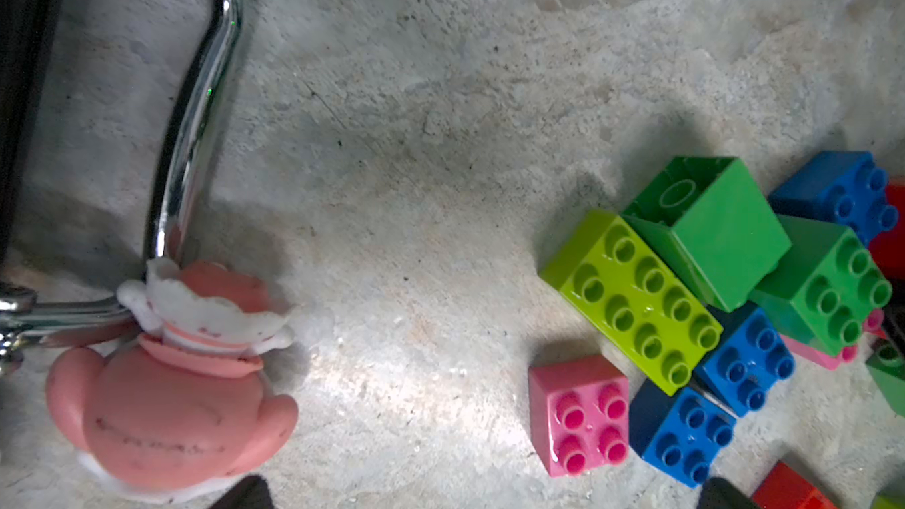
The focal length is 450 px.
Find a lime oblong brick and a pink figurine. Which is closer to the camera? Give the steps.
Lime oblong brick: at (605, 271), depth ≈ 14.9 cm
Pink figurine: at (169, 416), depth ≈ 10.9 cm
Comparison: 10.9 < 14.9
Closer: pink figurine
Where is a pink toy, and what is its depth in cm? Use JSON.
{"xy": [578, 393], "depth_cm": 15.6}
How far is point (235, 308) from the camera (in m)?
0.110
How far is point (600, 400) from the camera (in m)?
0.157
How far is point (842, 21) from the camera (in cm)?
18.0
